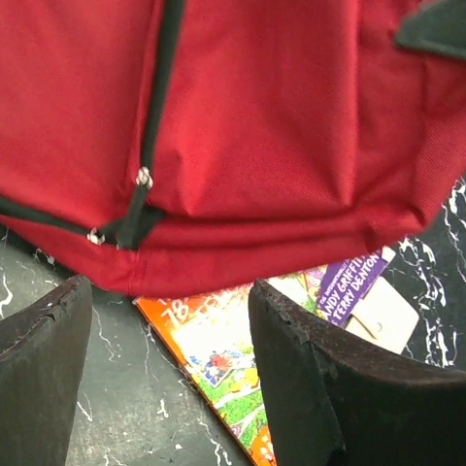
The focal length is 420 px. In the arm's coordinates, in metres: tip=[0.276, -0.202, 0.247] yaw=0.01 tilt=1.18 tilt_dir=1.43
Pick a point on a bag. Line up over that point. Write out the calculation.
Bag: pixel (209, 145)
Where the gripper would land: (77, 327)
Gap right in the image ≈ 0.055 m
Gap up in the image ≈ 0.105 m
Image right, in the arm's axes = (cos(yaw), sin(yaw)) = (cos(0.01), sin(0.01)) = (1.000, 0.010)
Image up, in the arm's axes = (-sin(yaw), cos(yaw)) = (-0.010, 1.000)
Move = gap right · image right + gap up · image up = 0.055 · (1.000, 0.010) + 0.105 · (-0.010, 1.000) = (0.054, 0.106) m
Goal = tip + move = (0.276, -0.202) + (0.054, 0.106) = (0.330, -0.096) m
Length of the move = √(0.054² + 0.106²) = 0.119 m
Already lined up (within 0.02 m)? 0.119 ≥ 0.02, so no
